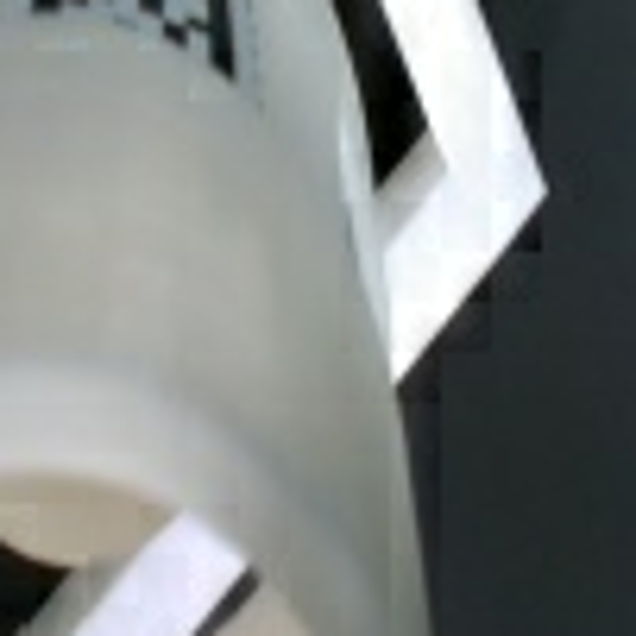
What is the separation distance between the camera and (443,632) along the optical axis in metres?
0.324

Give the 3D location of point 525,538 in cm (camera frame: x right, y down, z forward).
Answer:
(6.7, 4.0, 32.0)

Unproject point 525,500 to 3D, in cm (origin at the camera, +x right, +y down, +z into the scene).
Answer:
(6.7, 3.3, 31.8)

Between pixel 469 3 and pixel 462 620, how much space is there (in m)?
0.122

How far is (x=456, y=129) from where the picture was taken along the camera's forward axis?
0.265 m

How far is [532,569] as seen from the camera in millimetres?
323

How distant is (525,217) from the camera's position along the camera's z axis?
0.301 metres

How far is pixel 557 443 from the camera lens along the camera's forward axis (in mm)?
315

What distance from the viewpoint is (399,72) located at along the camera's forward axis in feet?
0.934

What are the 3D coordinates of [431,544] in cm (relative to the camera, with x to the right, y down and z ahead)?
(3.6, 4.1, 31.9)

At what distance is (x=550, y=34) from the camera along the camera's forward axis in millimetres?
291

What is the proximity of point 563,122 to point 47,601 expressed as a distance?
0.177m

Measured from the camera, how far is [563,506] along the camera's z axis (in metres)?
0.319

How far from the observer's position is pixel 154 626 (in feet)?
0.930
